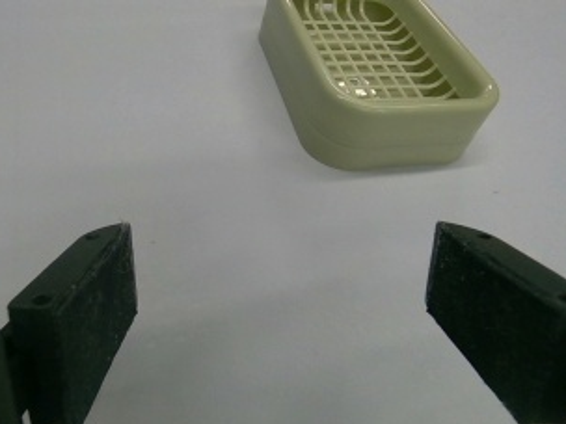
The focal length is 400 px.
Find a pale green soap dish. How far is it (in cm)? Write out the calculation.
Location: (390, 90)
Opposite edges: (278, 84), (494, 84)
Size in the image = 494 - 278 = 216 px
Actual size ≈ 9.7 cm
Depth = focal length × actual size / size in the image = 400 × 9.7 / 216 = 18.0 cm
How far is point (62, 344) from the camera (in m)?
0.065
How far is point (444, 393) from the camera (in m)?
0.127
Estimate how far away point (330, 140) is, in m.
0.171
